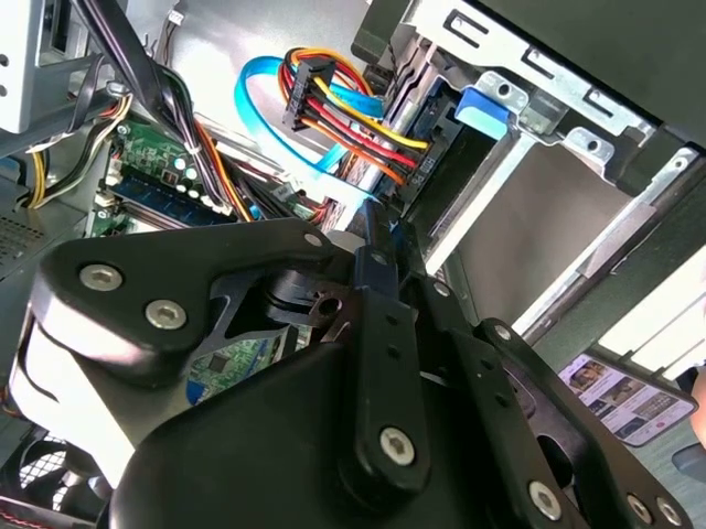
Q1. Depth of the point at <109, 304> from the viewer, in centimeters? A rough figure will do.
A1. 7 centimeters.

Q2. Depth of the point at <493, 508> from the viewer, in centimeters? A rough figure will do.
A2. 6 centimeters.

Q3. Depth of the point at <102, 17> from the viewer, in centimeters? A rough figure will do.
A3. 16 centimeters.

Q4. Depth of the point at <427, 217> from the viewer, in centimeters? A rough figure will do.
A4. 17 centimeters.

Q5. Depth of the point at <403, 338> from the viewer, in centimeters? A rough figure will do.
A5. 9 centimeters.

